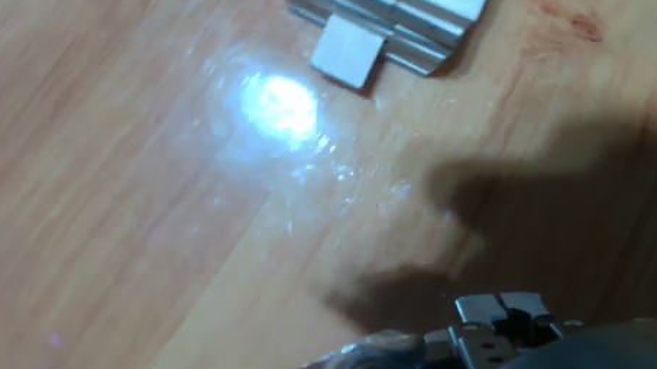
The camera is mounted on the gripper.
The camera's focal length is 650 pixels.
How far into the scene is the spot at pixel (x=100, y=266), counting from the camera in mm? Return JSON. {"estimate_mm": 327}
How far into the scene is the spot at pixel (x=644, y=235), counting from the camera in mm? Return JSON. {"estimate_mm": 319}
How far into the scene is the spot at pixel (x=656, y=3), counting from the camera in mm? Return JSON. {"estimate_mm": 313}
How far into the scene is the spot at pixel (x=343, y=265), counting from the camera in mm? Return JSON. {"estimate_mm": 324}
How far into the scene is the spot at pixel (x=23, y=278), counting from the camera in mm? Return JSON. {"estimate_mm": 328}
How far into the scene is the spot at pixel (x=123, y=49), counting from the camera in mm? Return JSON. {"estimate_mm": 322}
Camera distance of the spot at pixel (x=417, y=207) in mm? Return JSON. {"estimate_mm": 322}
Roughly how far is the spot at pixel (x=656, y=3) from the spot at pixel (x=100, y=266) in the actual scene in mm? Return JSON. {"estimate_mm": 301}
